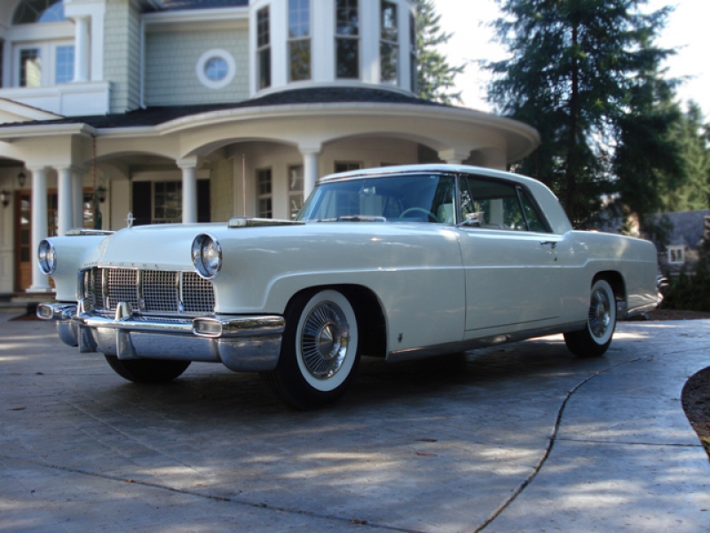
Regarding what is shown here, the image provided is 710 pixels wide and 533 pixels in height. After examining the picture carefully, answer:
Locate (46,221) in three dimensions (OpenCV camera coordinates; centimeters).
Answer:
(-629, -91, 1468)

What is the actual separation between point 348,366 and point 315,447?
914 millimetres

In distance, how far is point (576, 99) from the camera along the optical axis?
17.4m

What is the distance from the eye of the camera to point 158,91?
17.6 metres

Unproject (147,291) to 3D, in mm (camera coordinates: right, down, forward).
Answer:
(-1289, 157, 4477)

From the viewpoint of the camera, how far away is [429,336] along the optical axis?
483cm

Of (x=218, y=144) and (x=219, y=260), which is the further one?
(x=218, y=144)

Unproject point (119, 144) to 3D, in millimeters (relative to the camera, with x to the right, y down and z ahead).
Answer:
(-4826, -2500, 14742)

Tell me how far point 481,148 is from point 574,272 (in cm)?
834

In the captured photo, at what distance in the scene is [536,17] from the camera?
706 inches

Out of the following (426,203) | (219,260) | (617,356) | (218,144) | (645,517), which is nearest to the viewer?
(645,517)

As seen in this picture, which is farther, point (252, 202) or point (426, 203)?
point (252, 202)

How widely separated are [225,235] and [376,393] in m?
1.81

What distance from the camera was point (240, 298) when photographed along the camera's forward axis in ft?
13.2

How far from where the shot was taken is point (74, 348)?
8.49m

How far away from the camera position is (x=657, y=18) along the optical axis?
18.0 meters

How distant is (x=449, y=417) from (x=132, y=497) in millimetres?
2038

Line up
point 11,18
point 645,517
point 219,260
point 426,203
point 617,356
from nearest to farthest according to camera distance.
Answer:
point 645,517 < point 219,260 < point 426,203 < point 617,356 < point 11,18

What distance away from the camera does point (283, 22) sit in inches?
609

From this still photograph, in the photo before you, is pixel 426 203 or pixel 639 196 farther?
pixel 639 196

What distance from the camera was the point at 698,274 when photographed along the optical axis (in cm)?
1658

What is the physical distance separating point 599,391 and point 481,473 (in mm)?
2180

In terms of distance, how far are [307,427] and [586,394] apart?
81.6 inches
